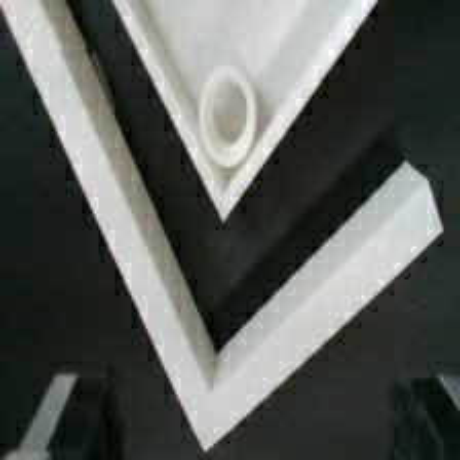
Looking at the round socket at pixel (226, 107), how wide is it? around 3.2 cm
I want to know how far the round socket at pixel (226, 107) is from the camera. around 21.0 cm
